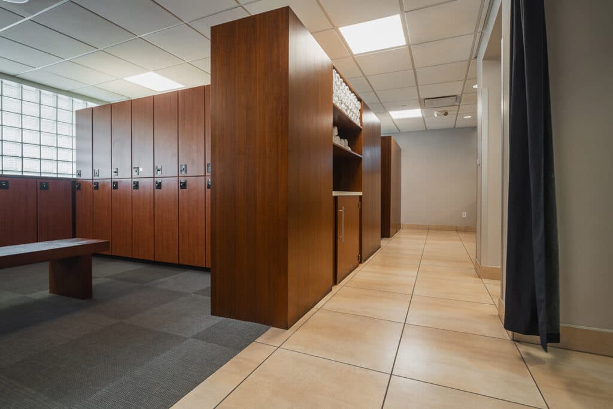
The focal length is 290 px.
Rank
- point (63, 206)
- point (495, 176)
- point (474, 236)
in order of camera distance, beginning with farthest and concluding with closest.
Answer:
1. point (474, 236)
2. point (63, 206)
3. point (495, 176)

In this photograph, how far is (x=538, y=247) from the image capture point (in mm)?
1671

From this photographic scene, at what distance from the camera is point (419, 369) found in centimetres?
157

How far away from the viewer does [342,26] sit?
352cm

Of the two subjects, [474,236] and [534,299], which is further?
[474,236]

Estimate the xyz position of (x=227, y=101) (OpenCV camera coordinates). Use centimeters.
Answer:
(-58, -76, 216)

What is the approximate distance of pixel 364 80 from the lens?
16.9 feet

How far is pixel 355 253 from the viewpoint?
3.76m

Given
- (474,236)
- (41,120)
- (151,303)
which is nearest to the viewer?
(151,303)

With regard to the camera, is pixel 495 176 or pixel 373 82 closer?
pixel 495 176

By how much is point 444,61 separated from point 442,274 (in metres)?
3.10

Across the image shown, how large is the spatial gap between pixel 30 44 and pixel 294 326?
5.22m

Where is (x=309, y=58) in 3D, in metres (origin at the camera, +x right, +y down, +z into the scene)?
(0.03, -1.13, 2.29)

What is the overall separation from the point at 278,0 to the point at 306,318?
3173 millimetres

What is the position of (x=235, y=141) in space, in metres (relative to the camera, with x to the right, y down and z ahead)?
(-0.51, -0.46, 2.13)

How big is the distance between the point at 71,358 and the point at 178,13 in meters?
3.44

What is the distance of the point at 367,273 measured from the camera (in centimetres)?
353

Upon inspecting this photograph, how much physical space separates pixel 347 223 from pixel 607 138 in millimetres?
2144

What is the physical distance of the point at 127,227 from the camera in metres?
4.32

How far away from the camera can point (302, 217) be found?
7.15 ft

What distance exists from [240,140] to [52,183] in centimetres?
434

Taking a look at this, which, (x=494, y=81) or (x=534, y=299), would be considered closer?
(x=534, y=299)

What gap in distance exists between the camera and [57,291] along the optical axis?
285 centimetres
